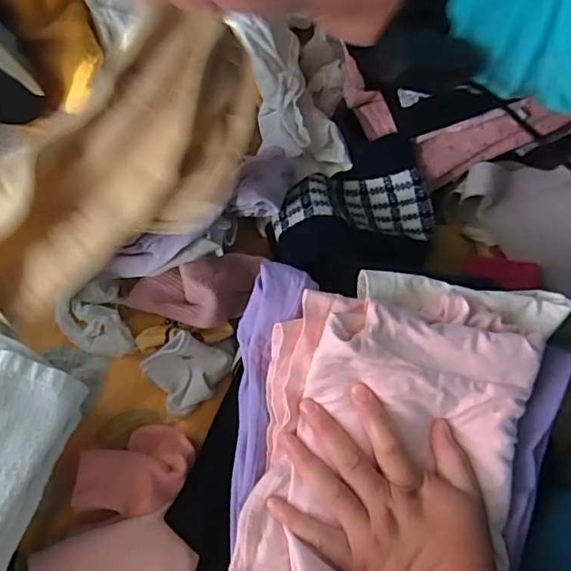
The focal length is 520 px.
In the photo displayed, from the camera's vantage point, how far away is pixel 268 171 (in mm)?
477

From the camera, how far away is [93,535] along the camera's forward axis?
0.39 m

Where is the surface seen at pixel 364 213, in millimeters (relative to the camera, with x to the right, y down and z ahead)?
(76, -74, 551)

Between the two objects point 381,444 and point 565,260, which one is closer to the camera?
point 381,444

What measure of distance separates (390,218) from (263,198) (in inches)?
5.67

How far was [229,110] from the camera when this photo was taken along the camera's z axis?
1.250 feet

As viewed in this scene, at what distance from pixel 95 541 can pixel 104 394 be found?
5.24 inches

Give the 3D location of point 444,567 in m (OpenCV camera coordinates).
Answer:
(0.100, 0.186, 0.363)

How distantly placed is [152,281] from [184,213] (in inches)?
3.99

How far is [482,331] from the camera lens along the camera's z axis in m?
0.39

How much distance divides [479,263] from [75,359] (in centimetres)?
41.8

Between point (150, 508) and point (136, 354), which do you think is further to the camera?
point (136, 354)

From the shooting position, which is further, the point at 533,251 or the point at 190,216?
the point at 533,251

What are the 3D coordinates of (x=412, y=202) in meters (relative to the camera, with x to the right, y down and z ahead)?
(0.120, -0.083, 0.546)

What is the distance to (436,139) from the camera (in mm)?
557

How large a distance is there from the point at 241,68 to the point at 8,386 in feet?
0.94

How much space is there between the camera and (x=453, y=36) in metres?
0.34

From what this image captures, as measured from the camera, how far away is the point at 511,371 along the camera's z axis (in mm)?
400

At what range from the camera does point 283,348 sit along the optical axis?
378 millimetres

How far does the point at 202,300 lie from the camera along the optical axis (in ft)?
1.52

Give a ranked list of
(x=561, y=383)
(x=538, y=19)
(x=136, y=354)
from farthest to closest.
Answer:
(x=136, y=354), (x=561, y=383), (x=538, y=19)

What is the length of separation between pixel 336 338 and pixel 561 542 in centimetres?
22.4

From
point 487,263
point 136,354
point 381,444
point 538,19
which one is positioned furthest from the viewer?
point 487,263
